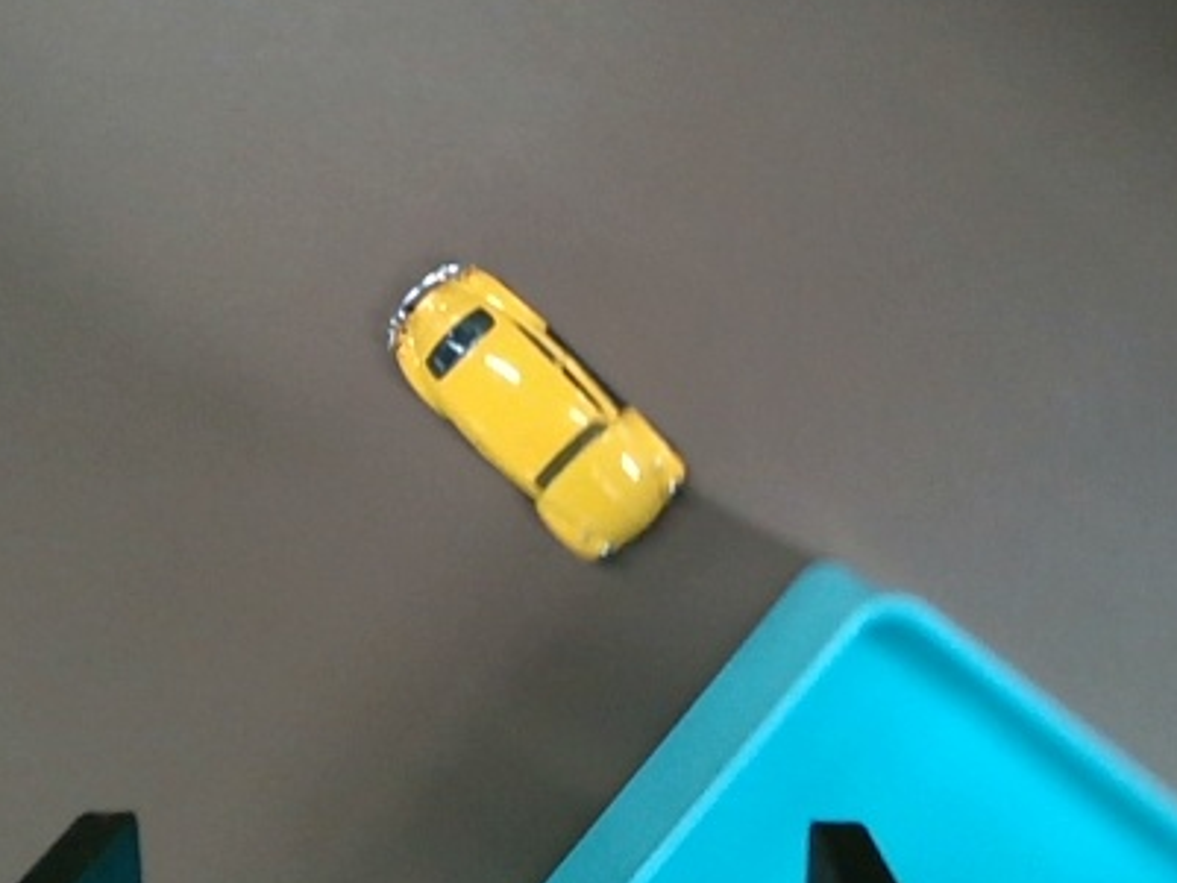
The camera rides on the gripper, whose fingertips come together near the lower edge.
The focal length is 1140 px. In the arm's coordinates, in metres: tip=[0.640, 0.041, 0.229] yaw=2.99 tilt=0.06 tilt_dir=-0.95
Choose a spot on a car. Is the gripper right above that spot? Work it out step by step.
Car: at (476, 353)
Spot straight below the gripper: (550, 556)
Gap right in the image: about -0.021 m
Gap up in the image: about 0.071 m
Image right, in the arm's axes = (cos(yaw), sin(yaw)) = (cos(2.99), sin(2.99)) = (-0.989, 0.151)
Image up, in the arm's axes = (-sin(yaw), cos(yaw)) = (-0.151, -0.989)
Move = gap right * image right + gap up * image up = -0.021 * (-0.989, 0.151) + 0.071 * (-0.151, -0.989) = (0.010, -0.073) m
New position = tip + move = (0.640, 0.041) + (0.010, -0.073) = (0.650, -0.032) m
Length of the move = sqrt(0.010^2 + (-0.073)^2) = 0.074 m
Lined up (within 0.02 m)? 0.074 >= 0.02, so no
